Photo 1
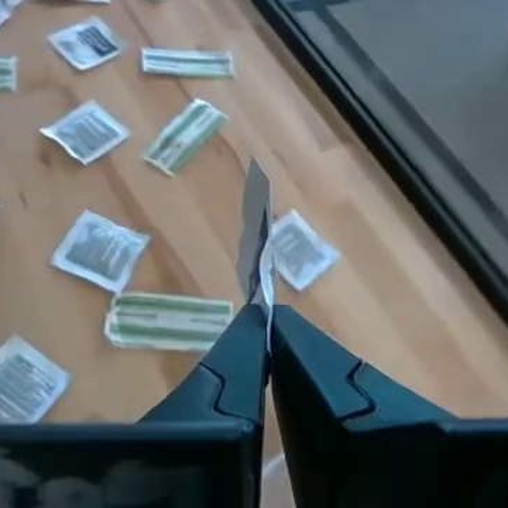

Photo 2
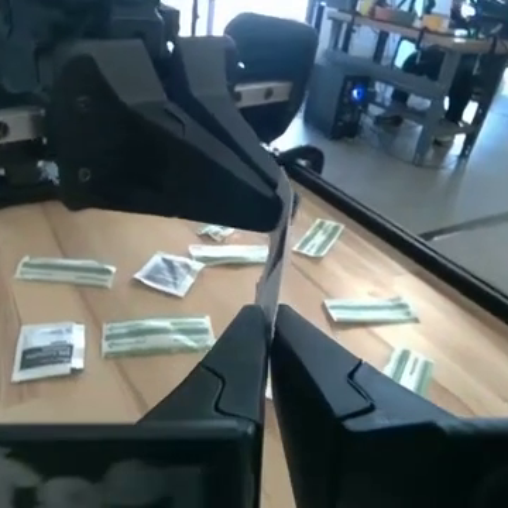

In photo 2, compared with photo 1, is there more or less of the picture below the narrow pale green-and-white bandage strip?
less
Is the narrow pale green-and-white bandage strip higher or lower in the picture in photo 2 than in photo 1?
lower
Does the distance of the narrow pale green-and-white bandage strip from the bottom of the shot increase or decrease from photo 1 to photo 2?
decrease
